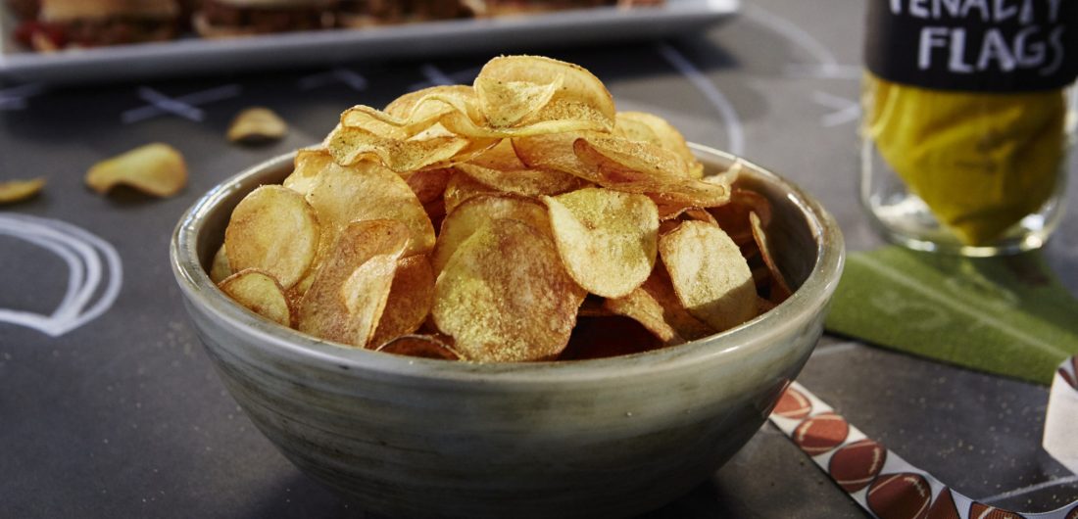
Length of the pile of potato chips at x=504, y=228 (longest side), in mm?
167
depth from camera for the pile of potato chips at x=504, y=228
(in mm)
468
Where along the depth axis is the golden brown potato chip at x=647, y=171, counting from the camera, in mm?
489
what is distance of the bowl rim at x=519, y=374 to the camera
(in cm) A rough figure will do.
42
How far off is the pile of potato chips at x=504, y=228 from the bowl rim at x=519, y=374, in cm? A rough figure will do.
6
